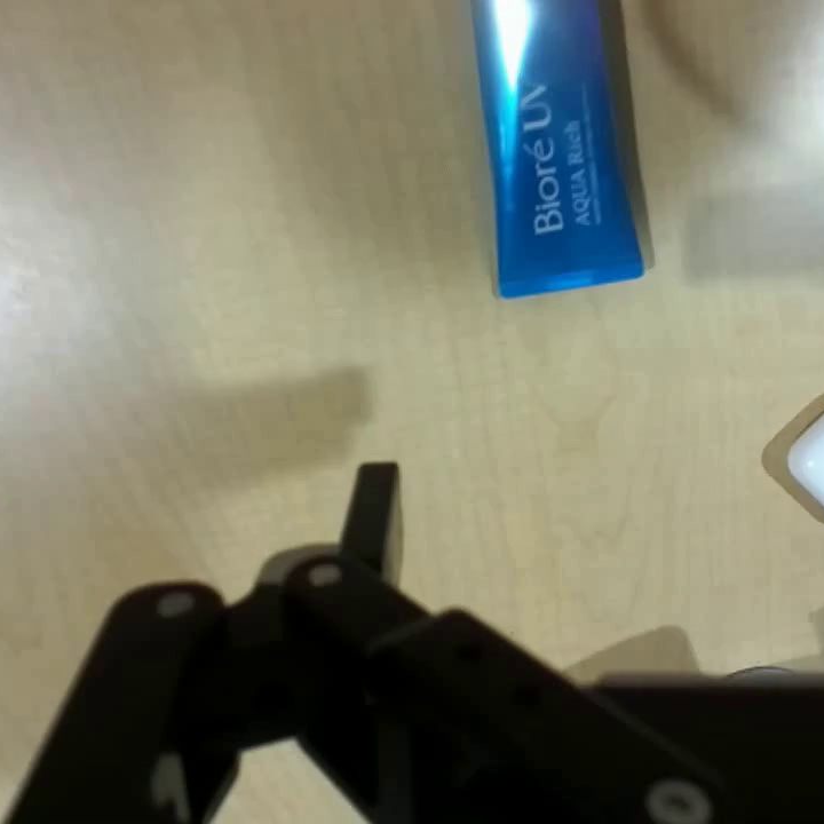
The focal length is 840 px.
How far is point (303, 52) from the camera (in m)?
0.29
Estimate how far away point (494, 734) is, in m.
0.08
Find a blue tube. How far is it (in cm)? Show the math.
Pixel: (564, 213)
Endpoints: (488, 149), (618, 137)
Span in pixels = sqrt((618 - 488)^2 + (149 - 137)^2) = 131 px
Actual span ≈ 4.5 cm
Depth = focal length * actual span / span in pixels = 840 * 4.5 / 131 = 28.9 cm
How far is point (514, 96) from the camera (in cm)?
28.2
